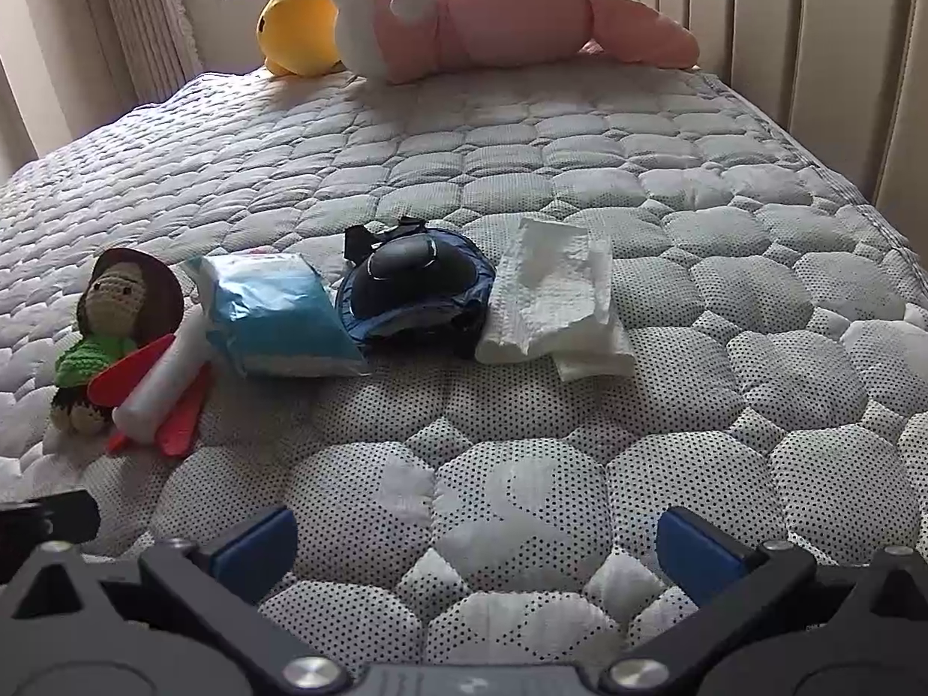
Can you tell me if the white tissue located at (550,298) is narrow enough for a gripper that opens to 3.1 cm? Nope
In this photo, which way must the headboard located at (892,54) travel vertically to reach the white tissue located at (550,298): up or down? Down
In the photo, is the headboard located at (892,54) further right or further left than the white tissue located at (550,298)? Right
